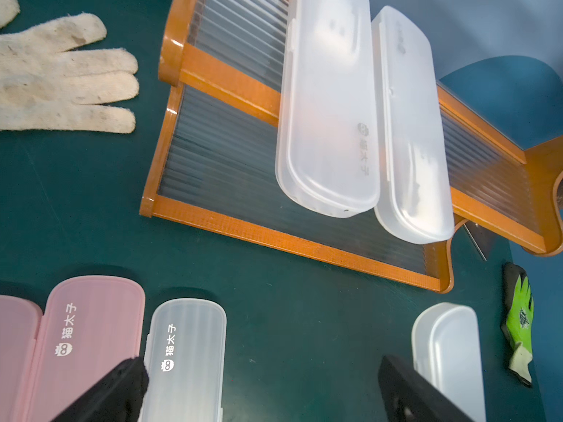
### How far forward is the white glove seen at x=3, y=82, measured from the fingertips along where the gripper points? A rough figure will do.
19 centimeters along the approach axis.

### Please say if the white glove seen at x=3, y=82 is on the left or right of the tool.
My answer: left.

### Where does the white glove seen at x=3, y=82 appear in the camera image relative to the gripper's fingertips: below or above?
The white glove seen at x=3, y=82 appears above the gripper's fingertips in the camera image.

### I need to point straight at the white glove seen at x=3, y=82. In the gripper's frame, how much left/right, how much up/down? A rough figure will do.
Move the gripper 23 centimeters left and 10 centimeters up.

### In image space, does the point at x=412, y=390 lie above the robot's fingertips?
No.

